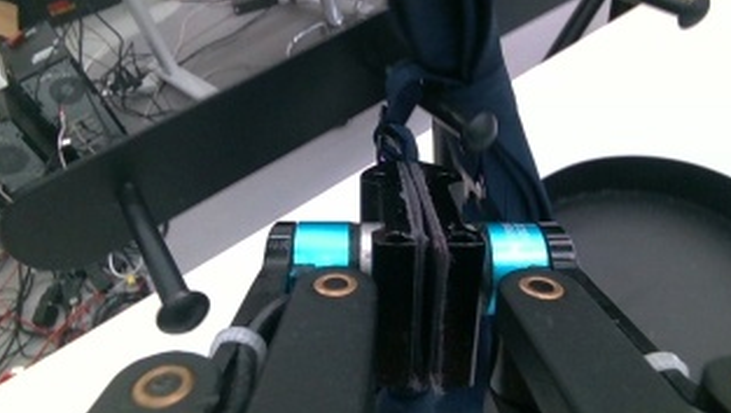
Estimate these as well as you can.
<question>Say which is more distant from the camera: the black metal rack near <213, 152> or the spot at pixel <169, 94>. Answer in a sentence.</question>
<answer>The spot at pixel <169, 94> is further away.</answer>
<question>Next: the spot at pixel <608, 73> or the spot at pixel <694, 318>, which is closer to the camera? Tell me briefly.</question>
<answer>The spot at pixel <694, 318>, by the look of it.</answer>
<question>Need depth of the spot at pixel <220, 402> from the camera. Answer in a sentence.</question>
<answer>It's roughly 57 mm from the lens.</answer>
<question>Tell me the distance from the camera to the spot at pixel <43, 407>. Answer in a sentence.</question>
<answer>I'd say 301 mm.</answer>
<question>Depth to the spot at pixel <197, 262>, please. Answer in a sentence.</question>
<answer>I'd estimate 1230 mm.</answer>
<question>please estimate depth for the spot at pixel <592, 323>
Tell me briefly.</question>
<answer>Depth: 65 mm.</answer>
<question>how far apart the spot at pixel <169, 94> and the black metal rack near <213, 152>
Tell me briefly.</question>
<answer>approx 1686 mm</answer>
